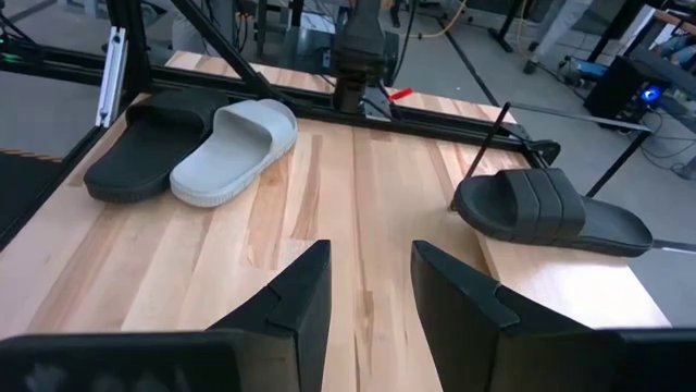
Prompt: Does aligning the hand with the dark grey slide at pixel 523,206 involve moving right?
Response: yes

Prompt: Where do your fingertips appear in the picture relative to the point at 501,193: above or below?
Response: below

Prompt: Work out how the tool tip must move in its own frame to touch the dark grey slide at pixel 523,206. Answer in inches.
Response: right by 7.7 in, down by 4.1 in and forward by 11.2 in

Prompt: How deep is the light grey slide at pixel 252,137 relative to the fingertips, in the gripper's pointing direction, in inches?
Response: roughly 16.1 in

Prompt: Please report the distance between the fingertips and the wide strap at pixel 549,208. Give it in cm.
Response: roughly 37.6 cm

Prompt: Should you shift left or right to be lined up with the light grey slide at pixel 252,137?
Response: left

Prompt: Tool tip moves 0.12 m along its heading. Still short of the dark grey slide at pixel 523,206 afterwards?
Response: yes

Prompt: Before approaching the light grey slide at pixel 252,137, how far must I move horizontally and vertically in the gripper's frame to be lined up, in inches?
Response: left by 5.7 in and down by 1.9 in

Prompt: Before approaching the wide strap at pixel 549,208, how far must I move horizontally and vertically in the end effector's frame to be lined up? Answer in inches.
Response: right by 8.9 in and down by 4.1 in

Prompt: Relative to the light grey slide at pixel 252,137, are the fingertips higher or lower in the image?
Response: lower

